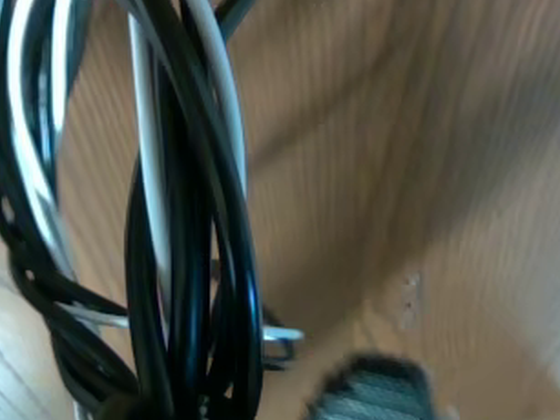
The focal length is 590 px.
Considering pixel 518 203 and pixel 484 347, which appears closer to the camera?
pixel 518 203

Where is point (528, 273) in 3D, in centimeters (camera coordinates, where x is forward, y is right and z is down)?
(53.1, 20.1, 5.2)

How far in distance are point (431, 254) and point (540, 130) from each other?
0.114m

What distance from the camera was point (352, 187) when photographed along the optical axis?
35.7 cm

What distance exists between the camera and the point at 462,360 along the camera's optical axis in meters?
0.644

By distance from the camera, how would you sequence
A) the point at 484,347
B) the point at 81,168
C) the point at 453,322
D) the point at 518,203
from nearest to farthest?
the point at 81,168, the point at 518,203, the point at 453,322, the point at 484,347

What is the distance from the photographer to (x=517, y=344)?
0.662 m

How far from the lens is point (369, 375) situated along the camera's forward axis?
0.118 m

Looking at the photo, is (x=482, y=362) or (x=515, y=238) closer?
(x=515, y=238)

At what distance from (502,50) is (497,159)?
0.291 feet

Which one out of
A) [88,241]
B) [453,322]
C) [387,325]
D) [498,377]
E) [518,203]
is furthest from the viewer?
[498,377]

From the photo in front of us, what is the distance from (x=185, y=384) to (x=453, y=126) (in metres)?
0.289

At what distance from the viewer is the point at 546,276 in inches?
21.69

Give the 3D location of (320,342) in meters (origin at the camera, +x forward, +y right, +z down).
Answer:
(0.498, 0.031, 0.109)

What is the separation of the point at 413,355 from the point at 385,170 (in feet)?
0.962

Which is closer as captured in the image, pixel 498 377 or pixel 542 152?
pixel 542 152

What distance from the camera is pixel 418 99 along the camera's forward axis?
12.60 inches

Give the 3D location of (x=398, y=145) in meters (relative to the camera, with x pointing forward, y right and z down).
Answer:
(0.343, 0.063, -0.035)

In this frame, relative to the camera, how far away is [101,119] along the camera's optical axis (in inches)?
9.98

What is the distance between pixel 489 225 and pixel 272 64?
24.3cm

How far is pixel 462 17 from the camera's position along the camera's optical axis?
29.0 centimetres

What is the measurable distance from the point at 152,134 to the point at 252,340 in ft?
0.120

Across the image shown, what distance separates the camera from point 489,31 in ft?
0.995
